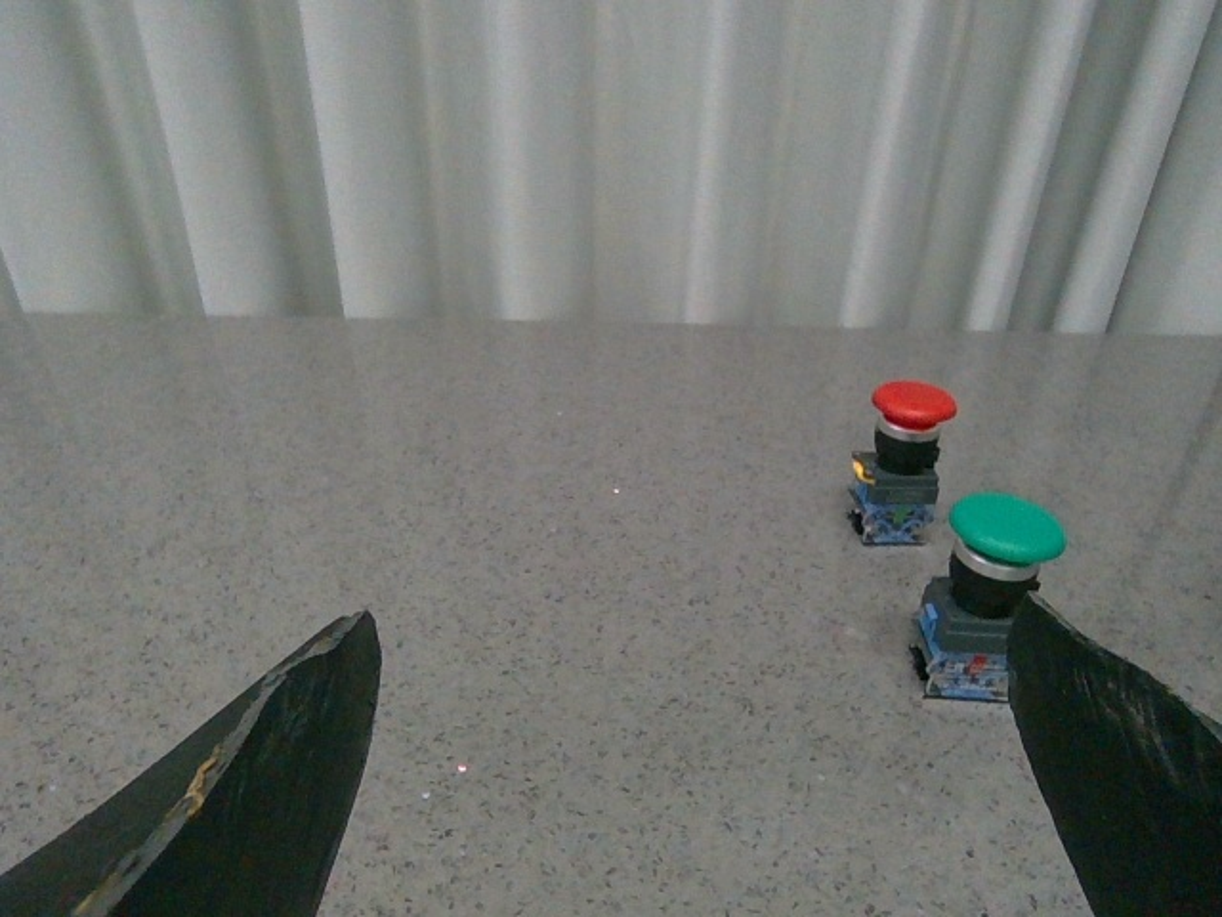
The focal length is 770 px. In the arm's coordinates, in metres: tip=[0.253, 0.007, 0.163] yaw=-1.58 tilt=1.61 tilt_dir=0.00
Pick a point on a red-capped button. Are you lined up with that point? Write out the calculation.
Red-capped button: pixel (913, 405)
Spot straight below the gripper: below the image
Offset right in the image ≈ 0.132 m
Offset up in the image ≈ 0.243 m
Image right, in the arm's axes = (cos(yaw), sin(yaw)) = (cos(-1.58), sin(-1.58)) = (-0.009, -1.000)
Image up, in the arm's axes = (-sin(yaw), cos(yaw)) = (1.000, -0.009)
Move = offset right * image right + offset up * image up = 0.132 * (-0.009, -1.000) + 0.243 * (1.000, -0.009) = (0.242, -0.134) m
Target = tip + move = (0.253, 0.007) + (0.242, -0.134) = (0.495, -0.127) m
Length of the move = sqrt(0.242^2 + (-0.134)^2) = 0.277 m
Lined up (within 0.02 m)? 0.277 >= 0.02, so no
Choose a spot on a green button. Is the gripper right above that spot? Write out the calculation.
Green button: pixel (1003, 526)
Spot straight below the gripper: below the image
Offset right in the image ≈ 0.130 m
Offset up in the image ≈ 0.146 m
Image right, in the arm's axes = (cos(yaw), sin(yaw)) = (cos(-1.58), sin(-1.58)) = (-0.009, -1.000)
Image up, in the arm's axes = (-sin(yaw), cos(yaw)) = (1.000, -0.009)
Move = offset right * image right + offset up * image up = 0.130 * (-0.009, -1.000) + 0.146 * (1.000, -0.009) = (0.145, -0.131) m
Target = tip + move = (0.253, 0.007) + (0.145, -0.131) = (0.398, -0.124) m
Length of the move = sqrt(0.145^2 + (-0.131)^2) = 0.195 m
Lined up (within 0.02 m)? 0.195 >= 0.02, so no
